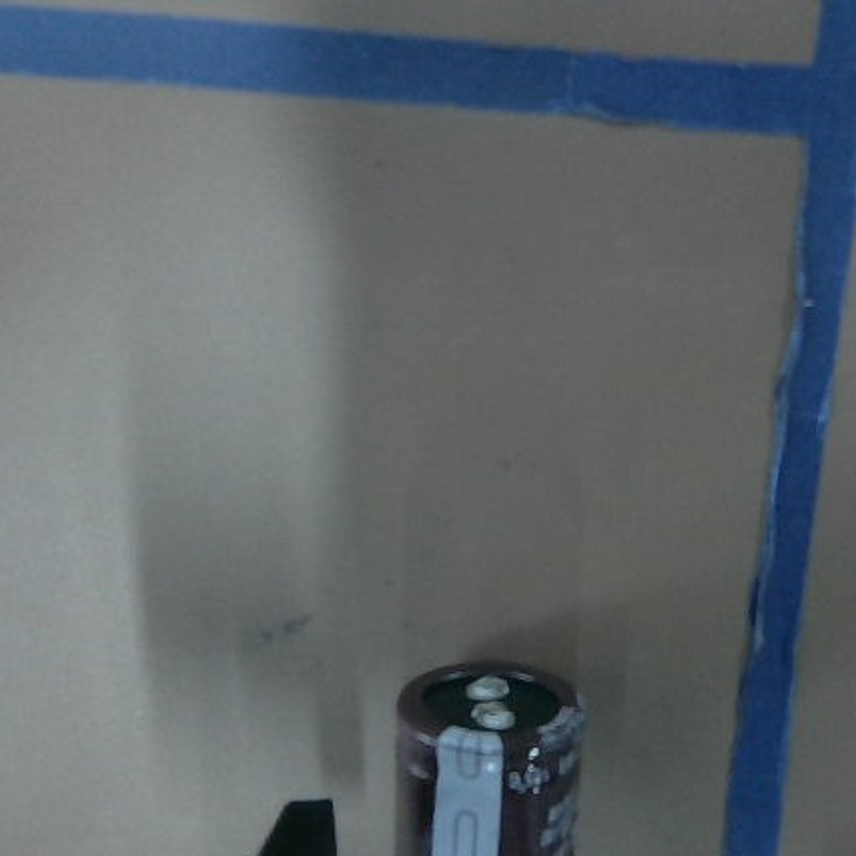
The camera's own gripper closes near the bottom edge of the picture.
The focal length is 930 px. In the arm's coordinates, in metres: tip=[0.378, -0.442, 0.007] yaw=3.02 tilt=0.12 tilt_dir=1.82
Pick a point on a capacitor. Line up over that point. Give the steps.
Capacitor: pixel (490, 828)
Spot straight below the gripper: (604, 788)
Gap right in the picture ~ -0.021 m
Gap up in the picture ~ 0.012 m (measured parallel to the ground, though from here the point appears below the landing spot)
Picture right, in the arm's axes = (cos(yaw), sin(yaw)) = (cos(3.02), sin(3.02)) = (-0.993, 0.121)
Picture up, in the arm's axes = (-sin(yaw), cos(yaw)) = (-0.121, -0.993)
Move = gap right * picture right + gap up * picture up = -0.021 * (-0.993, 0.121) + 0.012 * (-0.121, -0.993) = (0.019, -0.014) m
New position = tip + move = (0.378, -0.442) + (0.019, -0.014) = (0.397, -0.456) m
Distance to move = sqrt(0.019**2 + (-0.014)**2) = 0.024 m
Already lined up (within 0.02 m)? 0.024 >= 0.02, so no
